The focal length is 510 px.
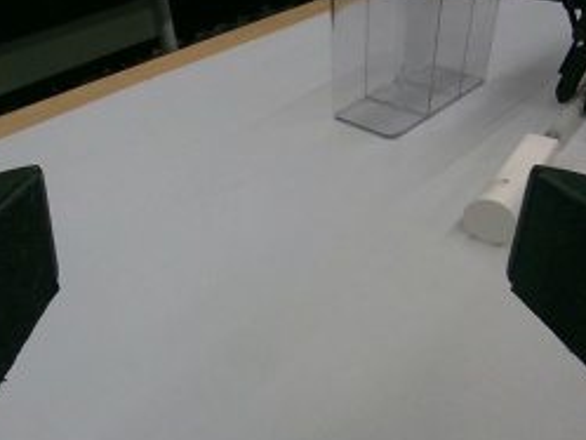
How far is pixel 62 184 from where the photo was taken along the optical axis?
35.7cm

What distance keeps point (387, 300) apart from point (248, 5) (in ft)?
7.36

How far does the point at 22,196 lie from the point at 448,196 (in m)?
0.27

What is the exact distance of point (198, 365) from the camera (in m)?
0.23

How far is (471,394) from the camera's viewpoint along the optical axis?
21.2 centimetres

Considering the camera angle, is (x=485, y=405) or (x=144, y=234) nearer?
(x=485, y=405)

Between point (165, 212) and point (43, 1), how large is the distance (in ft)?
6.16

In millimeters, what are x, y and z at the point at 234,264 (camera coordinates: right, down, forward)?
(-33, 24, 279)

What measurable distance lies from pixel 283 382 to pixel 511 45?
1.358ft

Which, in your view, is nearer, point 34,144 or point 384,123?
point 384,123

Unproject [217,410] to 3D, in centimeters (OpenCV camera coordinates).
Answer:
(-3.1, 7.9, 21.0)

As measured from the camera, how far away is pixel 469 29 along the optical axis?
371 mm

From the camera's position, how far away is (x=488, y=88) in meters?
0.42

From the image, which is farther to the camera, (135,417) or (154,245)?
(154,245)

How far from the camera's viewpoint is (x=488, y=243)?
281 mm

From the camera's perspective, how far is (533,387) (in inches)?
8.39

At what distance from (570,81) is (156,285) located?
31.7cm

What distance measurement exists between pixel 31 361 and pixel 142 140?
213 mm

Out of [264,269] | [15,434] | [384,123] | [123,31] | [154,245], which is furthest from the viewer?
[123,31]

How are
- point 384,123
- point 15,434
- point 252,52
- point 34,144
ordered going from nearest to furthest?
point 15,434 → point 384,123 → point 34,144 → point 252,52

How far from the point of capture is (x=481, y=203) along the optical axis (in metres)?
0.27

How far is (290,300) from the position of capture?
10.13 inches

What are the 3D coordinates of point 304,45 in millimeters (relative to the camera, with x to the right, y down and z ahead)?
(11, -183, 536)
